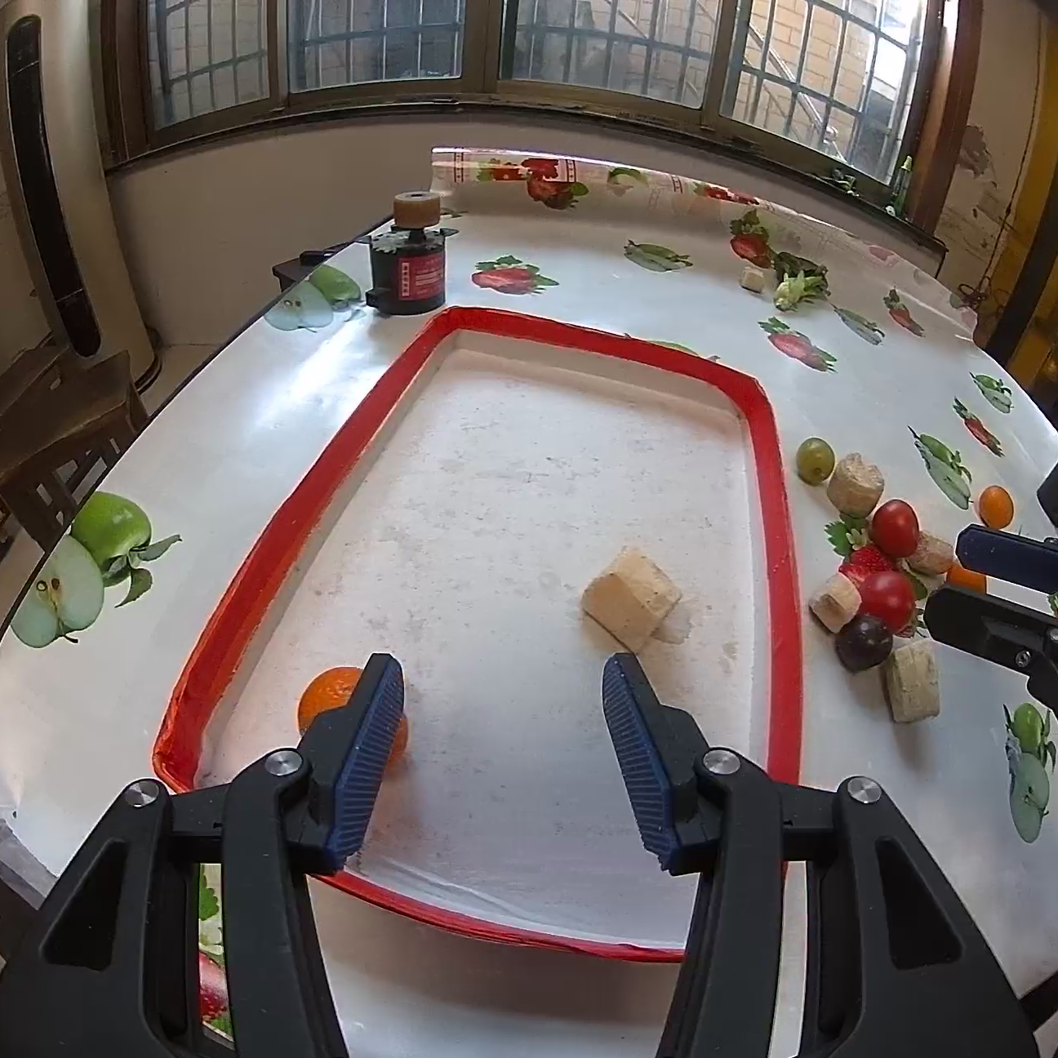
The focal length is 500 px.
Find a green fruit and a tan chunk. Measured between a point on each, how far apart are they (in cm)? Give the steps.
Green fruit: at (111, 525), depth ~ 19.5 cm
Tan chunk: at (633, 594), depth ~ 17.8 cm
Offset in the image plane ~ 24.3 cm
Depth offset = 19.5 - 17.8 = 1.7 cm
Distance = sqrt(offset in the image plane**2 + depth offset**2) = sqrt(24.3**2 + 1.7**2) = 24.4 cm
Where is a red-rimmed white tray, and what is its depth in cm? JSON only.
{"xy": [515, 447], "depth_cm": 25.7}
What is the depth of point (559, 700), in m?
0.177
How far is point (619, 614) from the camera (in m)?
0.183
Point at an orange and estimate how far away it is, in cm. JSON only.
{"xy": [329, 691], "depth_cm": 14.1}
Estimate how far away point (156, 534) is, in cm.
20.5
